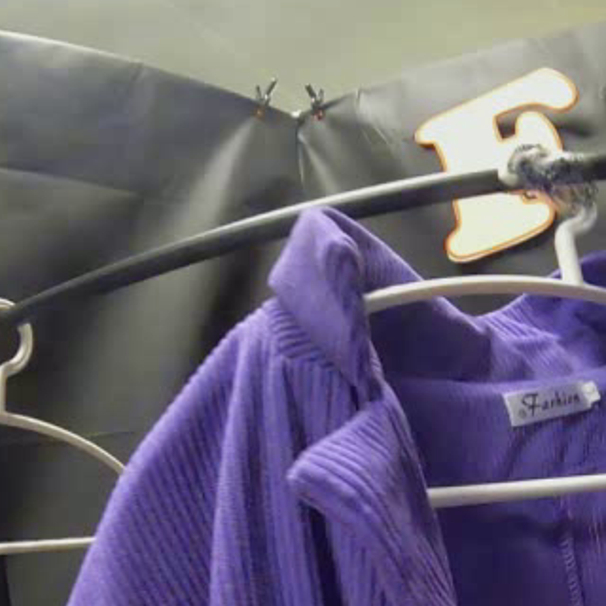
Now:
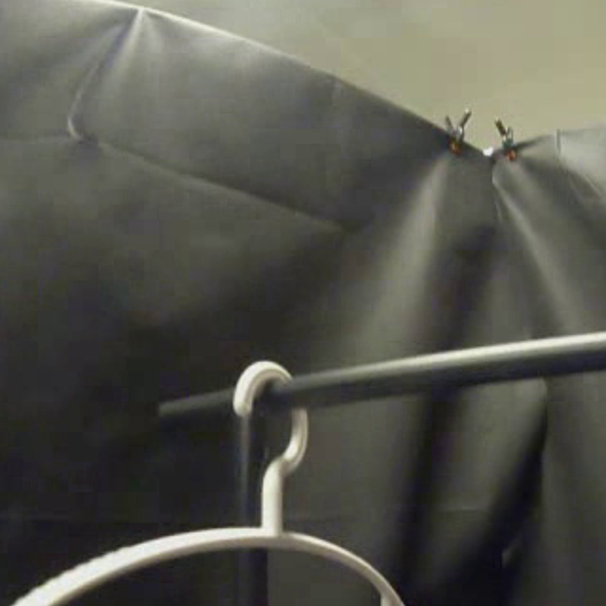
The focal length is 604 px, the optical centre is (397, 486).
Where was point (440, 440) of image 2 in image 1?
hidden
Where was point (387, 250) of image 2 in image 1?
[175, 210]
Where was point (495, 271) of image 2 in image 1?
hidden
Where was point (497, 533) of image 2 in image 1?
hidden
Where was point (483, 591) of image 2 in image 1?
hidden
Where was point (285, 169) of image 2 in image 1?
[82, 150]
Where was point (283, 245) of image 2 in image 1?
[75, 214]
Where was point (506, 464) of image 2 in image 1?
hidden
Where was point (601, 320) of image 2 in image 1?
hidden
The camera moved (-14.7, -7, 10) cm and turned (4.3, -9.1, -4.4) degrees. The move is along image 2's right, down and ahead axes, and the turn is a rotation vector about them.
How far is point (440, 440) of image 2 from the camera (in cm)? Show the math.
Match in image 1: hidden, so can't triangulate
Depth by eye: about 70.6 cm
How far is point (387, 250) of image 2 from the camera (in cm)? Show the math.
Match in image 1: (175, 210)
Lens distortion: too large to triangulate
Depth by eye: about 71.1 cm
